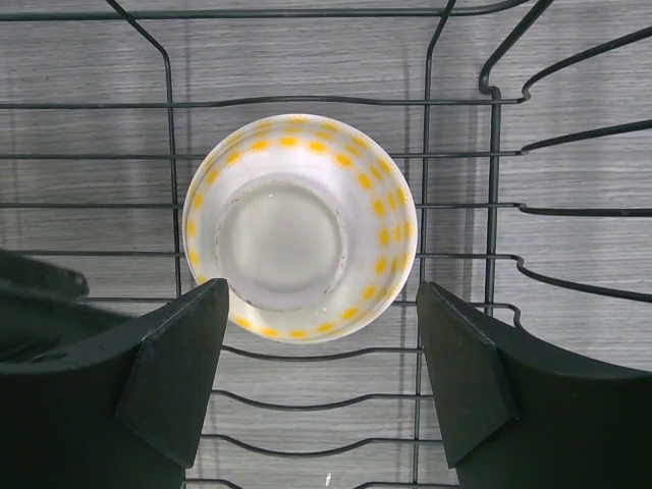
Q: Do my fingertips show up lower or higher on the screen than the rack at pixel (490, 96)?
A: lower
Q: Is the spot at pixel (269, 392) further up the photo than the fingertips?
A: no
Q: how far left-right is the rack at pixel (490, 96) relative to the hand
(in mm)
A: right by 93 millimetres
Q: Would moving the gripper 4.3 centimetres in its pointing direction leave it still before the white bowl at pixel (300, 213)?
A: no
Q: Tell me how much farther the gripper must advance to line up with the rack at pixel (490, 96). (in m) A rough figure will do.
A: 0.12 metres
